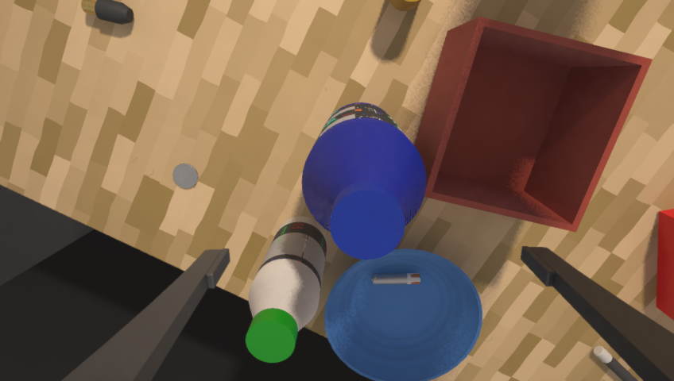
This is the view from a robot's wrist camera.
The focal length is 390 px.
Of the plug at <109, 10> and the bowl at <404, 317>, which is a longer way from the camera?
The bowl
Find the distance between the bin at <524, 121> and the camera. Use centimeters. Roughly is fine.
34 cm
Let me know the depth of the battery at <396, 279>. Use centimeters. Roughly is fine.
37 cm
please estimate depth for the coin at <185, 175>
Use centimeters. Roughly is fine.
37 cm
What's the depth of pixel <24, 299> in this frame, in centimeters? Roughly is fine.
64 cm
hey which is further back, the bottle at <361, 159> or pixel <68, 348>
Pixel <68, 348>
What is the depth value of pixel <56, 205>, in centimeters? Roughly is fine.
38 cm
